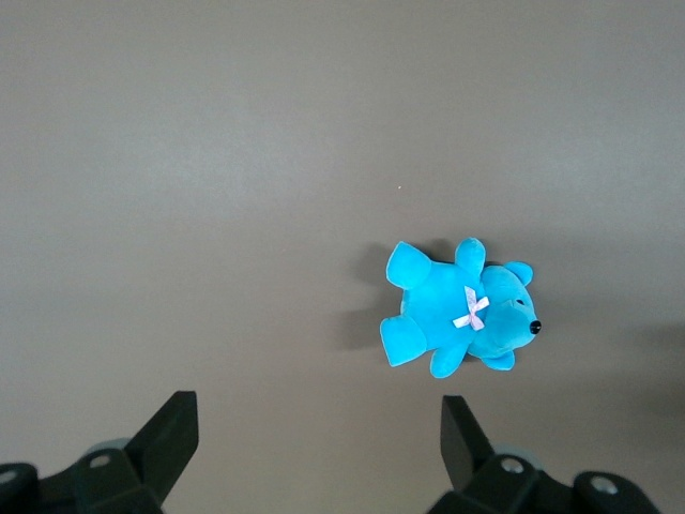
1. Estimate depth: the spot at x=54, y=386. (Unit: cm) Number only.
59.0
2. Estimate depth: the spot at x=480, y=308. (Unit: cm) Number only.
51.8
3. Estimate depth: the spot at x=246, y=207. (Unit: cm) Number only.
53.8
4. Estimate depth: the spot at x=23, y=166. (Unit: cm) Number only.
53.9
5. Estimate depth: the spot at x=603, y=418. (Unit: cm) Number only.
56.6
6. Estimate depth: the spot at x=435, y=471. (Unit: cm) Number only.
61.3
